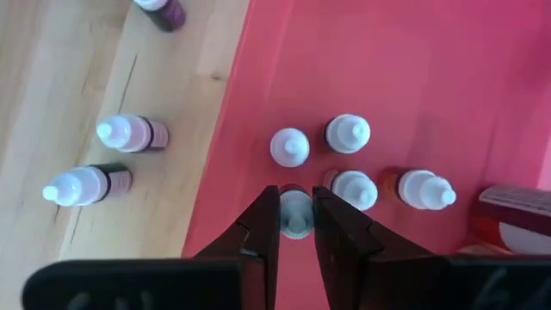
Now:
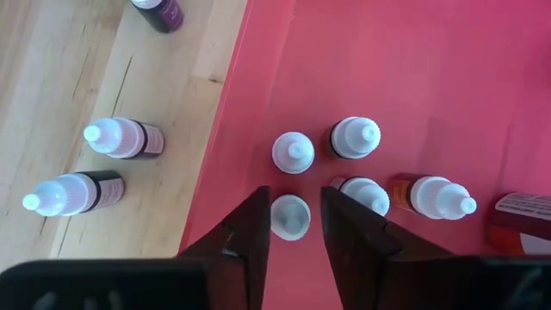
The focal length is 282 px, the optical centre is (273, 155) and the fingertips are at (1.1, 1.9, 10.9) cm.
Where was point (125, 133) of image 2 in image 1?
[133, 129]
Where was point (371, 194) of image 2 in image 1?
[360, 186]
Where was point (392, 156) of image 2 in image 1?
[382, 150]
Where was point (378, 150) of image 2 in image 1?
[368, 145]
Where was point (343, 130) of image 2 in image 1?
[335, 127]
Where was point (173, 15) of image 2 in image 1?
[176, 16]
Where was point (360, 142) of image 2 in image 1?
[351, 139]
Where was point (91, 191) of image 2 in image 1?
[102, 183]
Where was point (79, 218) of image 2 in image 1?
[90, 207]
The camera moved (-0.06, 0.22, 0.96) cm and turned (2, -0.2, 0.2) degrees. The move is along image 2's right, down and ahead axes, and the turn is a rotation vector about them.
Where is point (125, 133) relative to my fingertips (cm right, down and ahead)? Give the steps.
In image 1: (133, 129)
Lens distortion: small
With the camera's turn undone = (133, 129) rotated by (-2, 0.2, -0.2) degrees = (135, 139)
Shift in x = 135 - 125 = 10 px
Pixels from centre = 135 - 273 = -138 px
Depth = (focal length · move right - pixels from centre · move ahead) / shift = (282 · (-0.06) - (-138) · 0.96) / 10 = (-16.92 - (-132.48)) / 10 = 115.56 / 10 = 11.6 cm
Right of the camera = (x - centre x) · depth / focal length = (125 - 273) · 11.6 / 282 = -6.1 cm
Down from the camera = (y - centre y) · depth / focal length = (133 - 155) · 11.6 / 282 = -0.9 cm
From the fingertips = (right, down, depth) - fingertips = (-6.1, -0.9, 11.6) - (1.1, 1.9, 10.9) = (-7.2, -2.8, 0.7) cm
Between the fingers? no
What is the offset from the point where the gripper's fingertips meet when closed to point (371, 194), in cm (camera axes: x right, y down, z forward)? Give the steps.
In image 1: (360, 186)
Lens distortion: small
With the camera's turn undone = (360, 186) rotated by (-2, 0.2, -0.2) degrees = (362, 196)
Shift in x = 362 - 371 = -9 px, too small to triangulate
Estimated depth ≈ 10.8 cm
Right of the camera = (x - centre x) · depth / focal length = (371 - 273) · 10.8 / 282 = 3.8 cm
Down from the camera = (y - centre y) · depth / focal length = (194 - 155) · 10.8 / 282 = 1.5 cm
From the fingertips = (right, down, depth) - fingertips = (3.8, 1.5, 10.8) - (1.1, 1.9, 10.9) = (2.7, -0.4, -0.1) cm
Between the fingers? maybe
